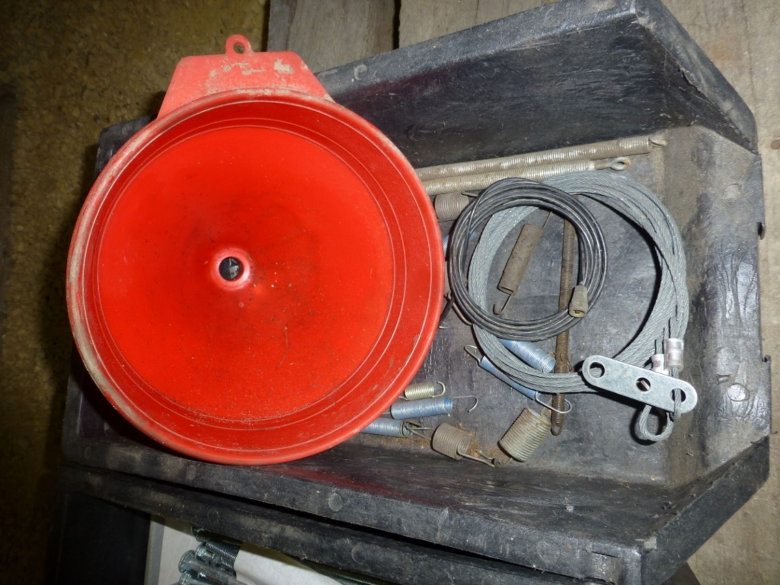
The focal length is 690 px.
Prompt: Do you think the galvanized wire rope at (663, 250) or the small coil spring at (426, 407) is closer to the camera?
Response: galvanized wire rope

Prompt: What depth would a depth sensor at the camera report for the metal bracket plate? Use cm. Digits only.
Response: 62.8

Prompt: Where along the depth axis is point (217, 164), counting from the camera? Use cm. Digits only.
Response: 65.6

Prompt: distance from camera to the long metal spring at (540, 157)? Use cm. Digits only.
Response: 72.1

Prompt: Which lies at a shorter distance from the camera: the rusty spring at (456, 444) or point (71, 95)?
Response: rusty spring at (456, 444)

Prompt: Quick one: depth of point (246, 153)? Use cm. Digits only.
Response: 65.9

